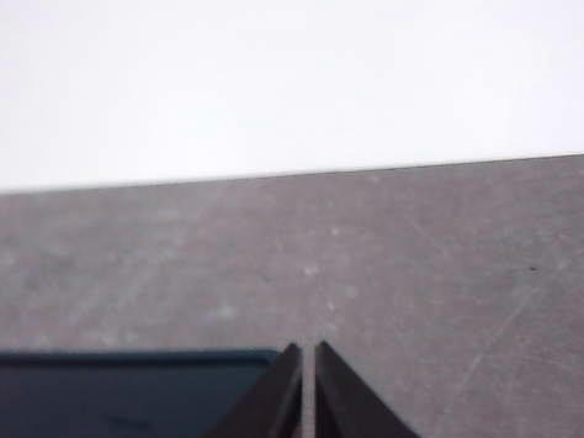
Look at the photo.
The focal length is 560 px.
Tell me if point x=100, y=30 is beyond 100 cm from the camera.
nope
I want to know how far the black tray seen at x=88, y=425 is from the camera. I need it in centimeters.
33.9 cm
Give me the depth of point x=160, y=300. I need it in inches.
18.9 in
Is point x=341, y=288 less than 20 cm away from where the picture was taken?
nope
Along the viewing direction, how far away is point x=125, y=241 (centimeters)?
60.8 cm
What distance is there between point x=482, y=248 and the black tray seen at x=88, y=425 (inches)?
13.6 in
